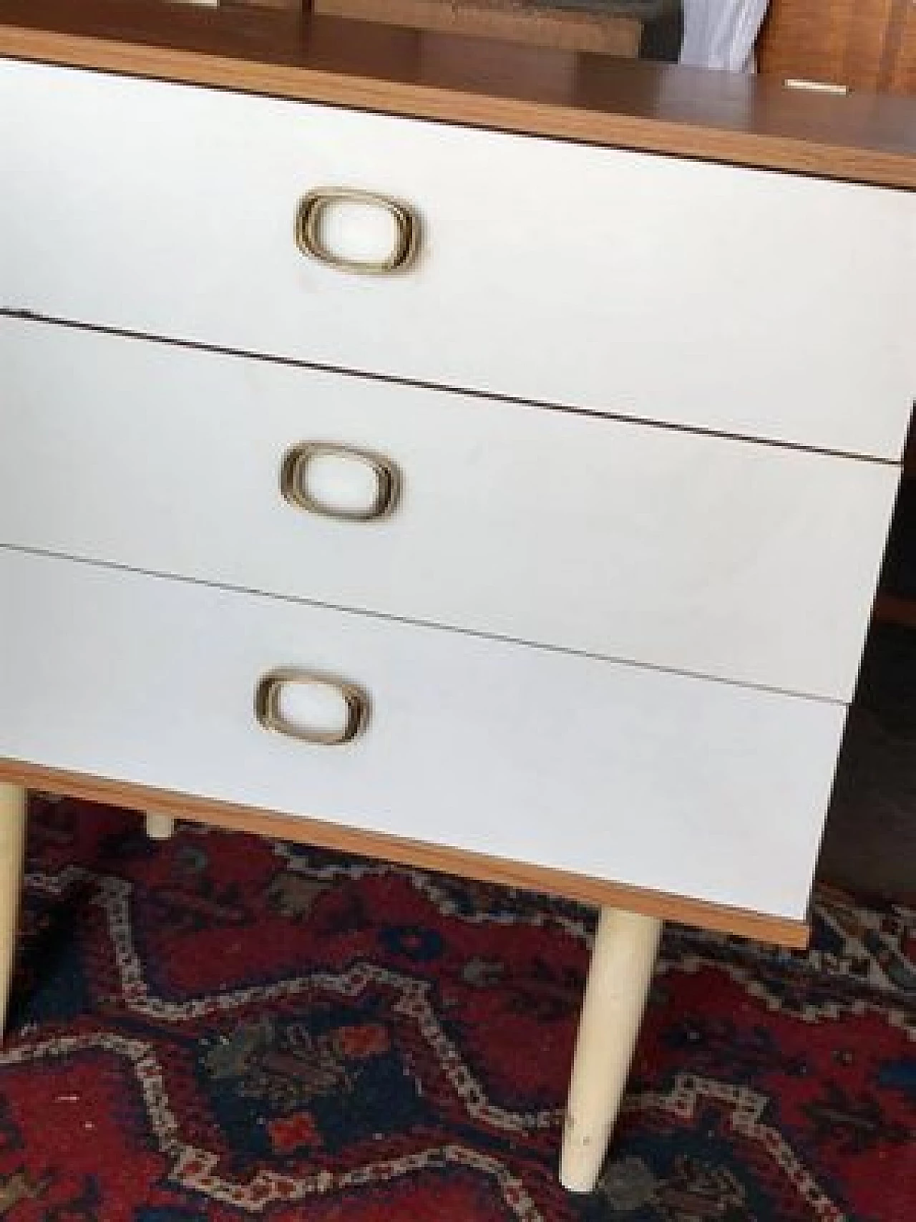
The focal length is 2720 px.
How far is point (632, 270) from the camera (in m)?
1.56
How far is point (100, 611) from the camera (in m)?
1.73
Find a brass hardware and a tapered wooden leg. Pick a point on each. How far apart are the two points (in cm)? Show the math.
Brass hardware: pixel (359, 197), depth ≈ 157.4 cm
Tapered wooden leg: pixel (606, 1040), depth ≈ 178.2 cm
Gap across the image ≈ 54.2 cm
Depth gap = 178.2 - 157.4 = 20.8 cm
Straight-line distance = √(gap across the image² + depth gap²) = √(54.2² + 20.8²) = 58.1 cm
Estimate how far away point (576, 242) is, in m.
1.56
